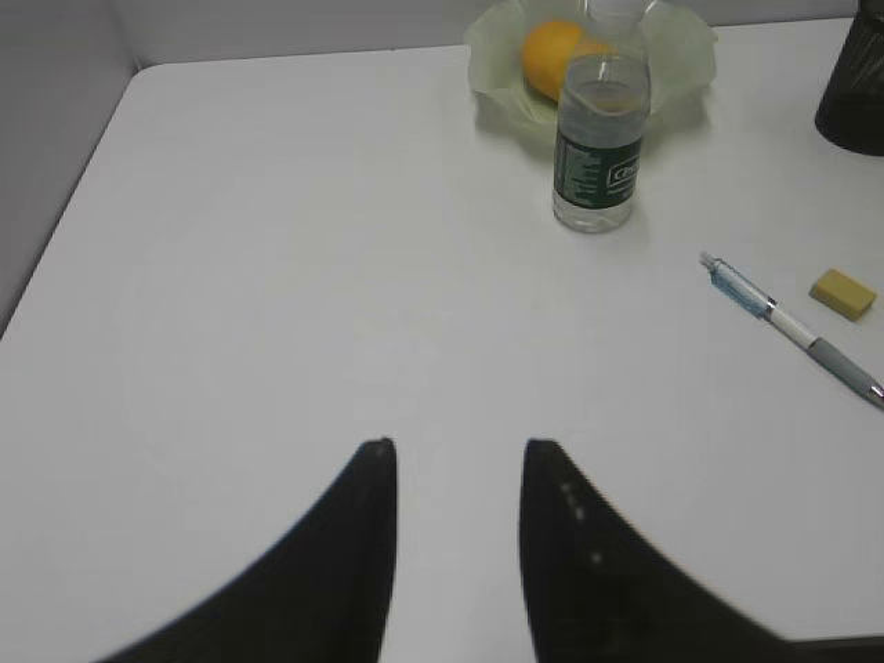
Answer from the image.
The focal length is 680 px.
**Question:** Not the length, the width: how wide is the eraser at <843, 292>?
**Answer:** approximately 24 mm

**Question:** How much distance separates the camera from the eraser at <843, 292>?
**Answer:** approximately 438 mm

